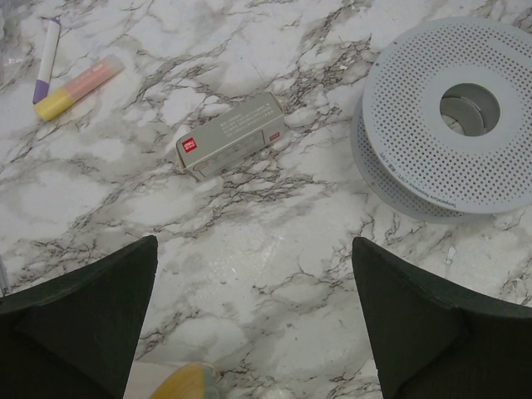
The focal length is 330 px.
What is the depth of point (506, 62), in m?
0.311
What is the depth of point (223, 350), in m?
0.336
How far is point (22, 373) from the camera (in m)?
0.068
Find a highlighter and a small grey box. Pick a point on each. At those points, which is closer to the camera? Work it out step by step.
Highlighter: at (52, 105), depth: about 39.3 cm
Small grey box: at (248, 128), depth: about 32.6 cm
Depths: 32.6 < 39.3
Closer: small grey box
